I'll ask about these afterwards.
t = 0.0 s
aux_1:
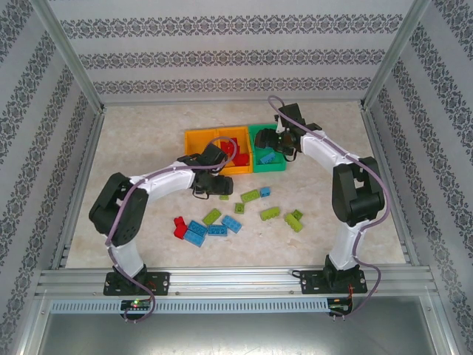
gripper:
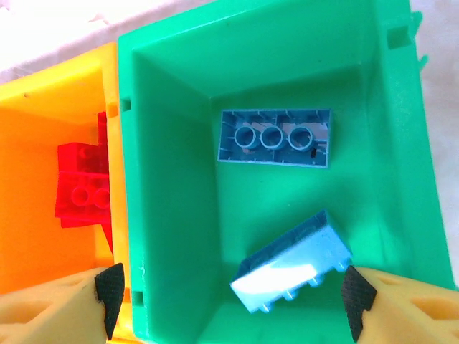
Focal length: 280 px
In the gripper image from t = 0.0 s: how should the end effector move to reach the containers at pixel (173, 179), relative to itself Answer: Travel 1.2 inches to the left, 0.2 inches up and 2.6 inches forward.
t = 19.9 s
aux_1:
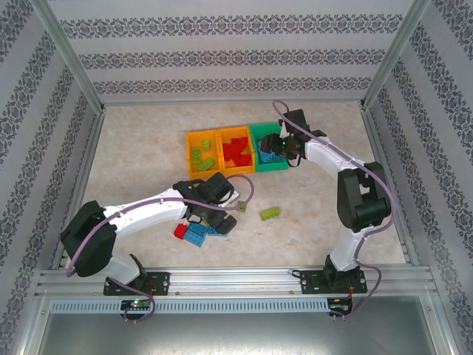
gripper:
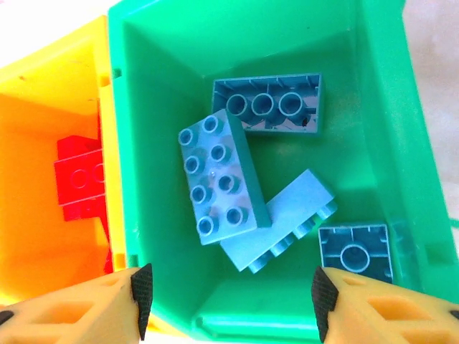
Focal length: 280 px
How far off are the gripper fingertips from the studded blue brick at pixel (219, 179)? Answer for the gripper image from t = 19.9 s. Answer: 2.2 inches from the fingertips.
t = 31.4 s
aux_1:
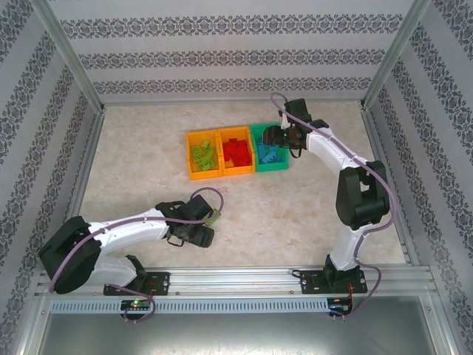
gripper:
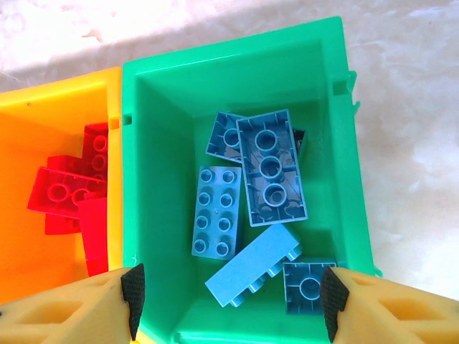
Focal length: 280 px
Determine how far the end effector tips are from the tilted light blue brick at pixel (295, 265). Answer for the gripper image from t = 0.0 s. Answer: I estimate 2.4 inches.
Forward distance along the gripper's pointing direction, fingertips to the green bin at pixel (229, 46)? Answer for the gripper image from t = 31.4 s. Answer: 3.5 inches from the fingertips.
